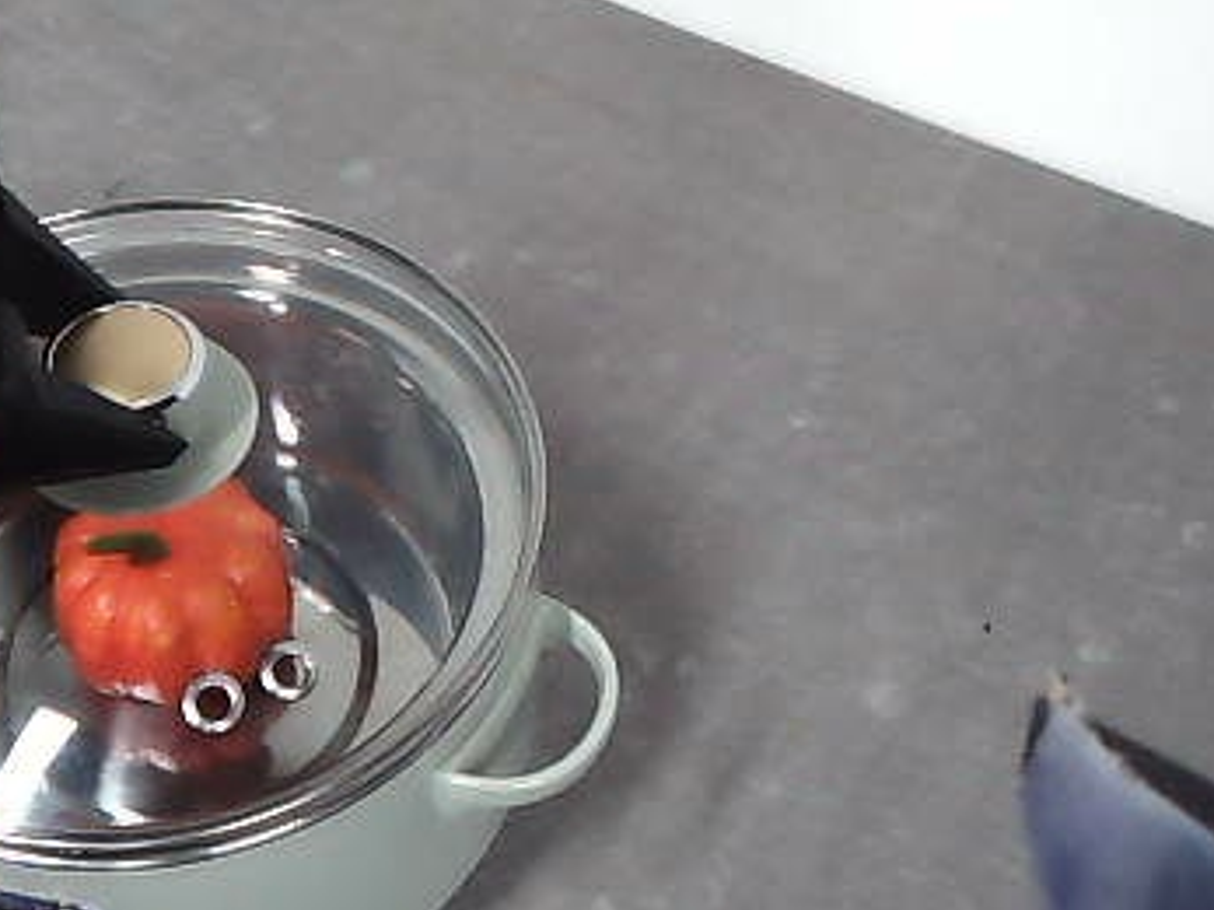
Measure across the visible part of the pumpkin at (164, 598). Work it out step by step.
True size: about 7.7 cm
Edge pixels: (56, 622), (289, 572)
Size in the image = sqrt((289 - 56)^2 + (622 - 572)^2) = 238 px
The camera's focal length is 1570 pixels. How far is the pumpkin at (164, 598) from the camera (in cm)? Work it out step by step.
Distance from the camera = focal length * true size / size in the image = 1570 * 7.7 / 238 = 50.8 cm
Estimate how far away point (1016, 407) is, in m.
0.711
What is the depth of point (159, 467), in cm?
44.9
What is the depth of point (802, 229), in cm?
78.1
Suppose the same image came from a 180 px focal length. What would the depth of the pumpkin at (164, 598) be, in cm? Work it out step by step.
Distance from the camera = focal length * true size / size in the image = 180 * 7.7 / 238 = 5.8 cm
